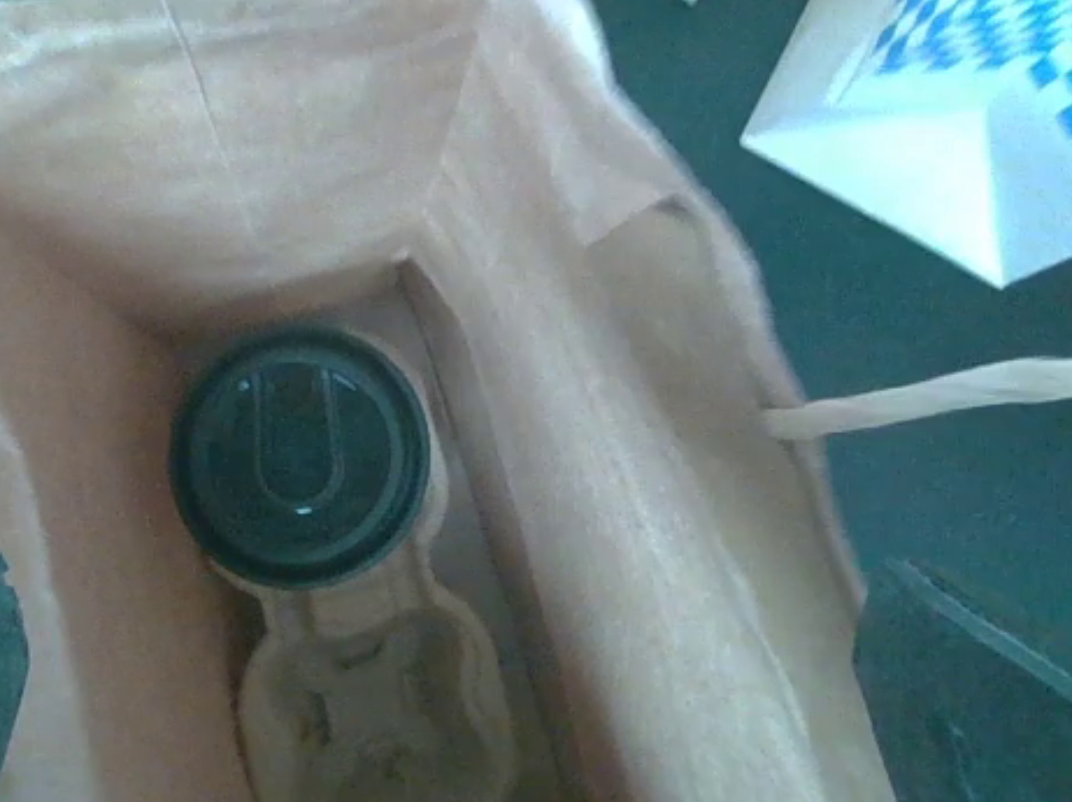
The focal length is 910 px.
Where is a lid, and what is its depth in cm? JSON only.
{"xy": [301, 433], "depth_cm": 30.3}
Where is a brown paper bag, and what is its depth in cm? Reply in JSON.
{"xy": [22, 196], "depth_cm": 20.2}
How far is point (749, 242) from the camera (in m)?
0.45
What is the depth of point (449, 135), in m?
0.24
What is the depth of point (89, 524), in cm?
22.2
